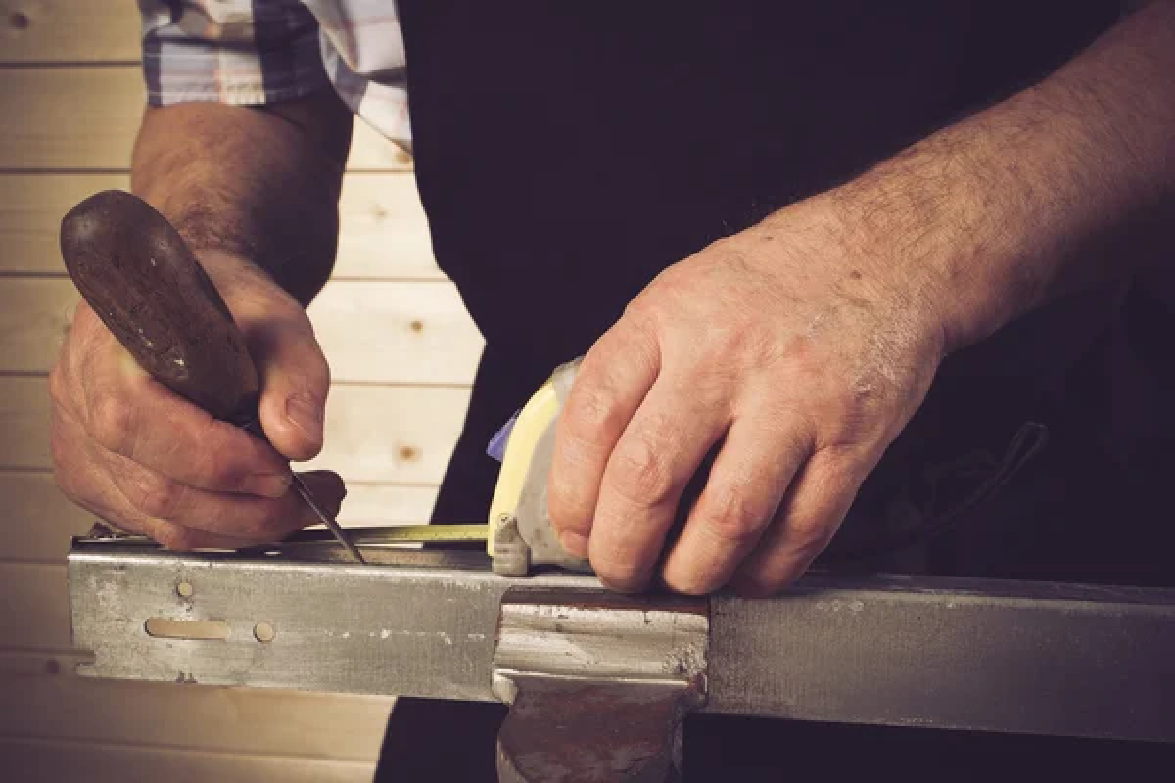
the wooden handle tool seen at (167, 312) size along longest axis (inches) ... 6
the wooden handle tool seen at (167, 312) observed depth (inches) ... 19
